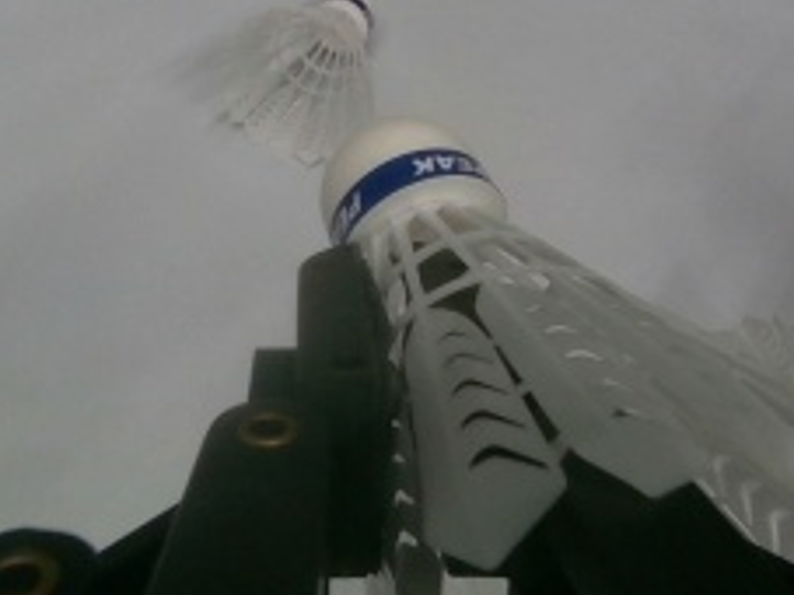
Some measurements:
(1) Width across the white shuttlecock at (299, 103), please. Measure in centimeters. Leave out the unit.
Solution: 6.1
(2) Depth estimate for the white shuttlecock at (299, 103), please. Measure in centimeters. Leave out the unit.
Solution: 31.9
